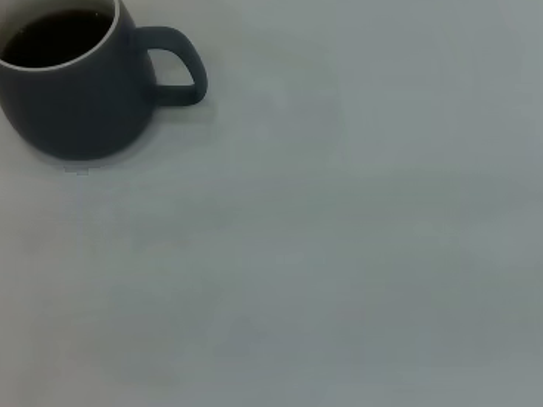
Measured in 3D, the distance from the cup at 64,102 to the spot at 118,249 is 92 mm.
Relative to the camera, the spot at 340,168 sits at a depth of 570 mm.
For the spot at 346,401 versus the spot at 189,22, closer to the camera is the spot at 346,401.
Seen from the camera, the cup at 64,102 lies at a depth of 540 mm.
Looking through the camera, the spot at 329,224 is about 549 mm away.
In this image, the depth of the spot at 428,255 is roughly 534 mm.
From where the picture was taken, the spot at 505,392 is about 487 mm away.
